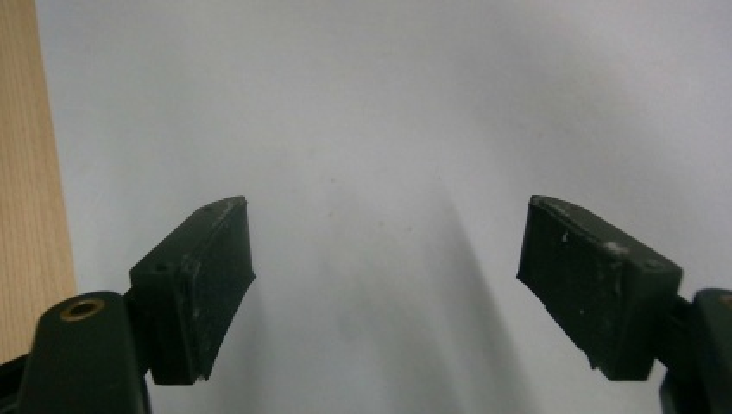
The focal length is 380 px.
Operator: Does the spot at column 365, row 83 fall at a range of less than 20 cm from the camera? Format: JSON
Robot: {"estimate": true}
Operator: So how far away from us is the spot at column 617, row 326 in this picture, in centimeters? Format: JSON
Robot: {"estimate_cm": 7.0}
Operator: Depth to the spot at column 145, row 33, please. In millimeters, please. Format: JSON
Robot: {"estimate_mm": 169}
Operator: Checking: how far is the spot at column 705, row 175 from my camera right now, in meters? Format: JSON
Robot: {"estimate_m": 0.136}
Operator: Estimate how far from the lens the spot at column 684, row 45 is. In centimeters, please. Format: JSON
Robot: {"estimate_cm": 15.2}
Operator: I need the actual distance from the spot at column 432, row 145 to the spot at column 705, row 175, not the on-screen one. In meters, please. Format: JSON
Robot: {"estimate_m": 0.099}
